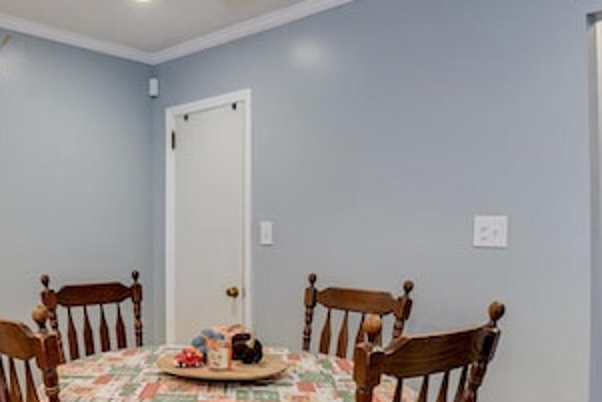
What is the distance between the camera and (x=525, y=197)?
8.42ft

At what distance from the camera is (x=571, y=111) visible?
2.50 m

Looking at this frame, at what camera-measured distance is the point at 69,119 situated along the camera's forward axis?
11.0ft

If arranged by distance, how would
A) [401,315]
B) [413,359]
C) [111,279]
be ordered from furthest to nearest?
[111,279] > [401,315] > [413,359]

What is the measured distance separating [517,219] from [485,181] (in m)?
0.20

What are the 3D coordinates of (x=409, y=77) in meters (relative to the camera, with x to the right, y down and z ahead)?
(0.45, -0.54, 2.87)

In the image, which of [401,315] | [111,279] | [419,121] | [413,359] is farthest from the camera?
[111,279]

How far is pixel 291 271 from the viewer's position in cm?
319

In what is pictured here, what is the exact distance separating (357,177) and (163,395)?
1.60m

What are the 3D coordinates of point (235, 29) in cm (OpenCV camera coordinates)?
(-39, -96, 343)

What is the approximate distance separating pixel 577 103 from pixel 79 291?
2.12 m

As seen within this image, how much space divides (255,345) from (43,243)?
1724 millimetres

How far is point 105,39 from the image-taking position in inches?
137

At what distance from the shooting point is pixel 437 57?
2.81m

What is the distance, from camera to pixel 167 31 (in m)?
3.43

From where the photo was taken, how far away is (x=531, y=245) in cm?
254

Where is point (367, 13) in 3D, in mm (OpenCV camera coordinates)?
(278, -870, 3005)

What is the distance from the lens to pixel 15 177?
3064 millimetres

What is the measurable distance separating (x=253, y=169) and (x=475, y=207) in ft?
3.93

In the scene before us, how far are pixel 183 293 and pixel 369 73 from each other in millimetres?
1699

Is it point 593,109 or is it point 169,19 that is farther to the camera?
point 169,19

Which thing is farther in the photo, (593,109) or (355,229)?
(355,229)

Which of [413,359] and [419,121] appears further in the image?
[419,121]
